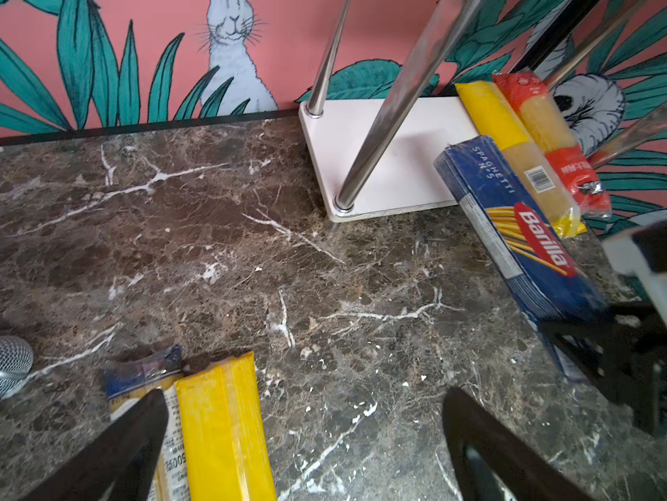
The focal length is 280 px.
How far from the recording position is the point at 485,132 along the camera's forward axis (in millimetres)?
507

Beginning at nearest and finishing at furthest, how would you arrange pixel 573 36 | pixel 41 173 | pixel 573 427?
1. pixel 41 173
2. pixel 573 427
3. pixel 573 36

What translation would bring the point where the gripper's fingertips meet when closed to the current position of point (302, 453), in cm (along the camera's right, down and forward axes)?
(-2.5, 16.5, 22.5)

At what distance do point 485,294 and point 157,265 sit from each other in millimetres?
488

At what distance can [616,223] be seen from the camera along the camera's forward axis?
0.636 metres

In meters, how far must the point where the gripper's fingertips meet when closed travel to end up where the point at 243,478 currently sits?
0.246

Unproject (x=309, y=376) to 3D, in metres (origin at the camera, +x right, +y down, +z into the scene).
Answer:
(-0.032, 0.146, 0.353)

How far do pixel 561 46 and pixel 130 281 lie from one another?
91.6 centimetres

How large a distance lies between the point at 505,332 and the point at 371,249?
0.760 feet

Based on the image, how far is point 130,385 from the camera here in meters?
0.270

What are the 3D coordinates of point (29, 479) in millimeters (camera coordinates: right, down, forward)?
(-292, 206, 244)

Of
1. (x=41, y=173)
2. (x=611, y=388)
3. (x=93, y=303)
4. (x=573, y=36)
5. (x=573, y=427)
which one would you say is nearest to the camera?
(x=611, y=388)

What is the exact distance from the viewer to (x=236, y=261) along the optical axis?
37.9 cm

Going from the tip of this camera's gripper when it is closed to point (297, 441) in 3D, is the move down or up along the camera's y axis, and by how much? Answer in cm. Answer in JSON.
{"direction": "down", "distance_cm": 15.4}

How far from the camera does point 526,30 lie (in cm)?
62.0

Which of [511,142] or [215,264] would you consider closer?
[215,264]

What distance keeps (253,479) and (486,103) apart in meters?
0.612

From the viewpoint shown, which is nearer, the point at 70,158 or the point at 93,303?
the point at 93,303

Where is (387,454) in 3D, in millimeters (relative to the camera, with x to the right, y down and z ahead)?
(61, 224, 347)

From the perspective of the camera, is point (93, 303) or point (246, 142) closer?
point (93, 303)

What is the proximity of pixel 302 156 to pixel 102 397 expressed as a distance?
1.342 feet

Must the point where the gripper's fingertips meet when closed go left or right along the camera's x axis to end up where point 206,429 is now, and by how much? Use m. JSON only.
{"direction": "left", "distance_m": 0.116}

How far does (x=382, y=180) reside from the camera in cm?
41.8

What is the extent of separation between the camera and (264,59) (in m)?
0.439

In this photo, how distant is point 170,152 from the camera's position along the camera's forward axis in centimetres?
41.1

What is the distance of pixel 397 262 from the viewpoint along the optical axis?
0.453 meters

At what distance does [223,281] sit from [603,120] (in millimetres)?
779
